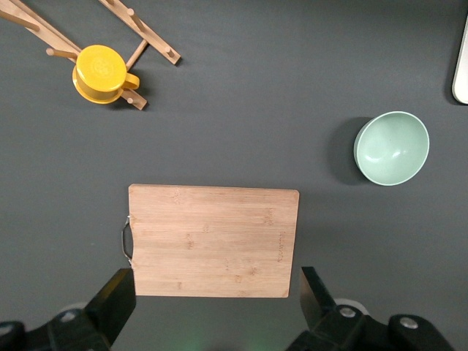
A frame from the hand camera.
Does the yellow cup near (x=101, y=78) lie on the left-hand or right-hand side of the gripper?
The yellow cup near (x=101, y=78)? left.
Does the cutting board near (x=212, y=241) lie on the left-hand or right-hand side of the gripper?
The cutting board near (x=212, y=241)? left.
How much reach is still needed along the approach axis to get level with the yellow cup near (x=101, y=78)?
About 0.259 metres along the axis.
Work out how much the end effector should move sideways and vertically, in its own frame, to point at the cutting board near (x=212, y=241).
Move 0.038 metres left and 0.100 metres down.
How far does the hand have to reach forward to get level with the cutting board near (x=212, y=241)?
0.400 metres forward.
